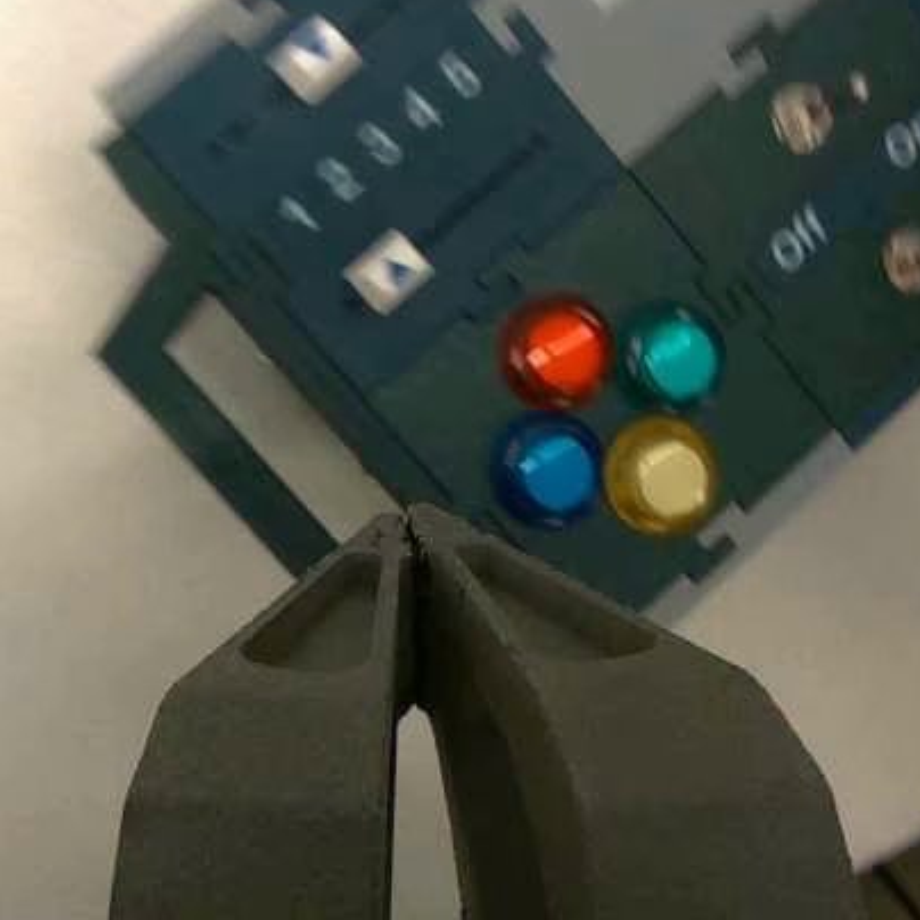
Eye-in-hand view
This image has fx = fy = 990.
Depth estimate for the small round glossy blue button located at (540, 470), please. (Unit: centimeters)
27.1 cm.

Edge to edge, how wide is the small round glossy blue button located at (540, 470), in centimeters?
I'd estimate 2.9 cm.

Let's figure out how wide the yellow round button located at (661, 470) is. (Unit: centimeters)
My estimate is 3.2 cm.

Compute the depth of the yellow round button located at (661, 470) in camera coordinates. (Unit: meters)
Around 0.277 m.

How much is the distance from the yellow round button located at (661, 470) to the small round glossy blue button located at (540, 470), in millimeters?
They're about 36 mm apart.

